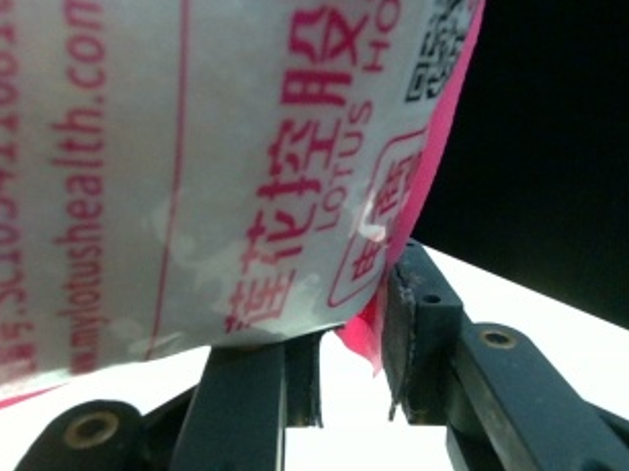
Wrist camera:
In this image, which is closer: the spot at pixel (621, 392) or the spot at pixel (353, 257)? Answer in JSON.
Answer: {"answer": "spot at pixel (353, 257)"}
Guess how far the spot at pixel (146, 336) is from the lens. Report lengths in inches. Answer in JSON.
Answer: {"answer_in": 2.4}
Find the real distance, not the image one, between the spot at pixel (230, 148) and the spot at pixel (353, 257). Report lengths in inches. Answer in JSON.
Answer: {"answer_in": 1.2}
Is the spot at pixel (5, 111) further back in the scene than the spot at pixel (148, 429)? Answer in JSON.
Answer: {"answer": false}
